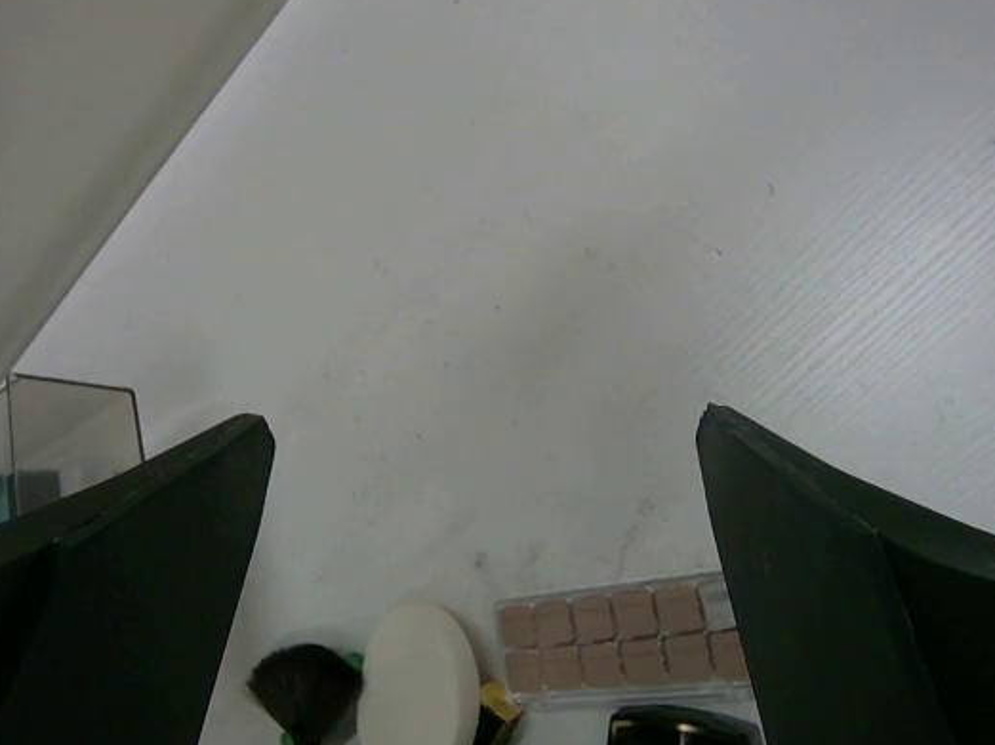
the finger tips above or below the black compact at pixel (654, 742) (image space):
Above
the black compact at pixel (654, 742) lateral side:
Right
